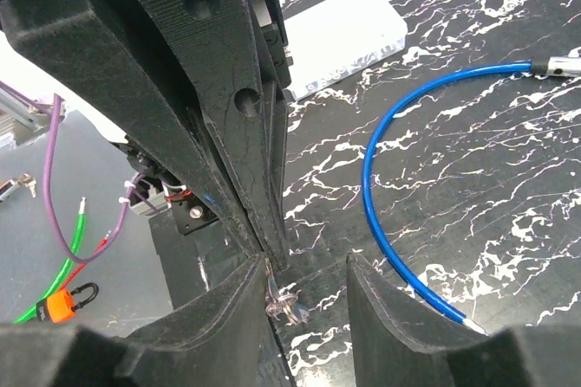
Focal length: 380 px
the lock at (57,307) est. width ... 4.1 cm
